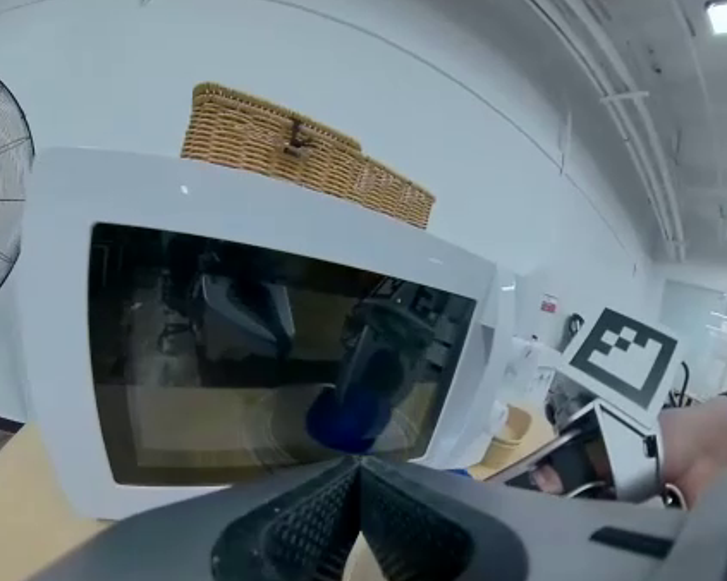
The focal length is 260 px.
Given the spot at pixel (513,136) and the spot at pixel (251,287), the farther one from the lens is the spot at pixel (513,136).
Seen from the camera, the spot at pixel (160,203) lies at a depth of 4.2 inches.
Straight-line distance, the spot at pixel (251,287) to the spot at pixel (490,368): 8.2 inches.
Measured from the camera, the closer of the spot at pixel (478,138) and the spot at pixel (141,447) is the spot at pixel (141,447).
